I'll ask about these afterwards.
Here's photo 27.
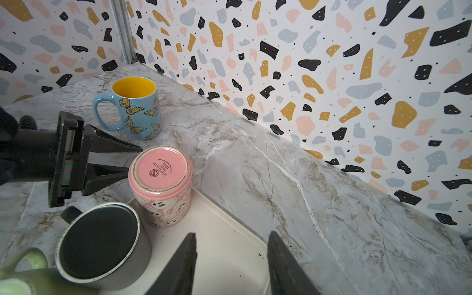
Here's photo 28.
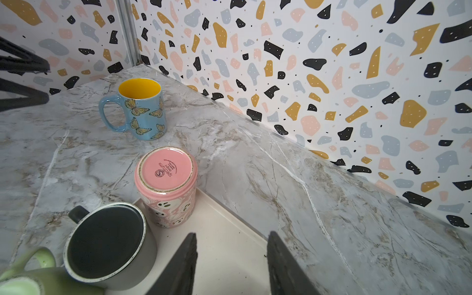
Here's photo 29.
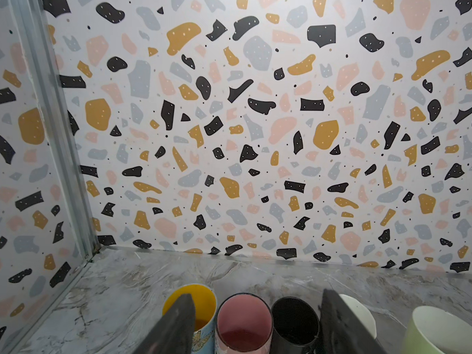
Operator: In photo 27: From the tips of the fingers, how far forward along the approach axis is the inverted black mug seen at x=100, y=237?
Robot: 6.7 cm ahead.
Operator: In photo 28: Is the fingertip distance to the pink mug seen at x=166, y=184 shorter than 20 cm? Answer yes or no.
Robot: Yes
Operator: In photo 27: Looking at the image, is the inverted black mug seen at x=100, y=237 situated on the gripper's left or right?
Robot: Left for the inverted black mug seen at x=100, y=237.
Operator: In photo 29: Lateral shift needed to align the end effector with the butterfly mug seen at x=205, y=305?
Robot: Around 8.7 cm left.
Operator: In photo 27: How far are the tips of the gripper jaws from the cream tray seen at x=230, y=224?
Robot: It measures 24.4 cm.
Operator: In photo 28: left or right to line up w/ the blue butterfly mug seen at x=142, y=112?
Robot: Left, judging by the image.
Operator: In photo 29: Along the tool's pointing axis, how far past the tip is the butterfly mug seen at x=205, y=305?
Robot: 19.7 cm.
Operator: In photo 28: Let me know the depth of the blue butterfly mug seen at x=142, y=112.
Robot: It's roughly 35.1 cm from the lens.
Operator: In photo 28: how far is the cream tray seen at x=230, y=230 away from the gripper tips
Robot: Around 23.9 cm, I'd say.
